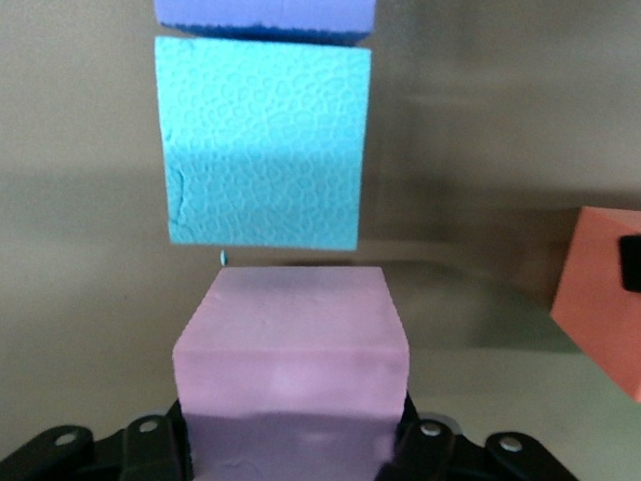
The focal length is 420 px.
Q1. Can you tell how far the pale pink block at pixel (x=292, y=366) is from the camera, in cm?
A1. 11.0 centimetres

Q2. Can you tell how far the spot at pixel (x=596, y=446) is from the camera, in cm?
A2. 24.0 centimetres

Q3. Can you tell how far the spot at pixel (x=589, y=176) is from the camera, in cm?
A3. 18.2 centimetres

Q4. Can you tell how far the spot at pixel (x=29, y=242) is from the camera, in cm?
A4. 19.4 centimetres

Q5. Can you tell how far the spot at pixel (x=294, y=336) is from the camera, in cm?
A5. 11.5 centimetres

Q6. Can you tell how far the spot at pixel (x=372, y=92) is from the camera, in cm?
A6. 16.9 centimetres

